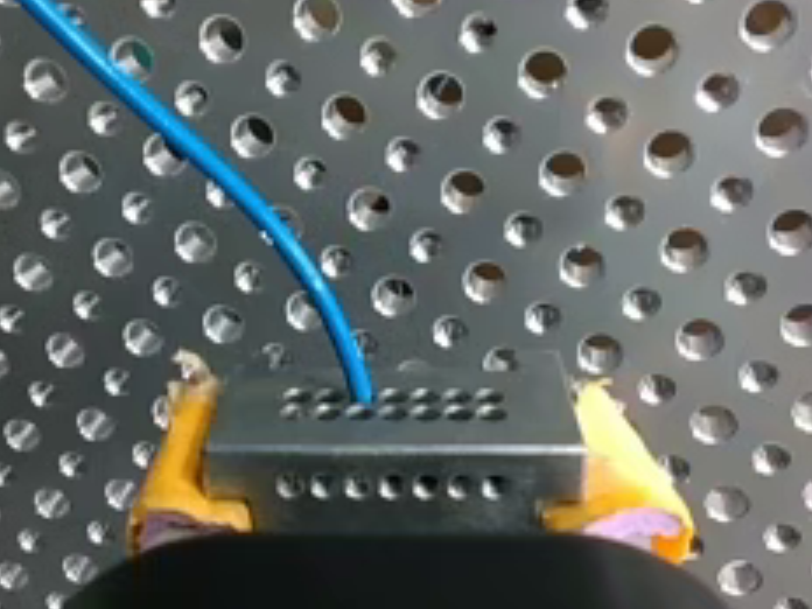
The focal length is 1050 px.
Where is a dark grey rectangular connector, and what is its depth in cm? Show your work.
Location: (439, 460)
Opposite edges: (208, 444), (582, 444)
Size in the image = 582 - 208 = 374 px
Actual size ≈ 4.3 cm
Depth = focal length × actual size / size in the image = 1050 × 4.3 / 374 = 12.1 cm
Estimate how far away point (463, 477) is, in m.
0.122
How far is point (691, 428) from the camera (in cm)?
22.5
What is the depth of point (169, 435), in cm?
13.4
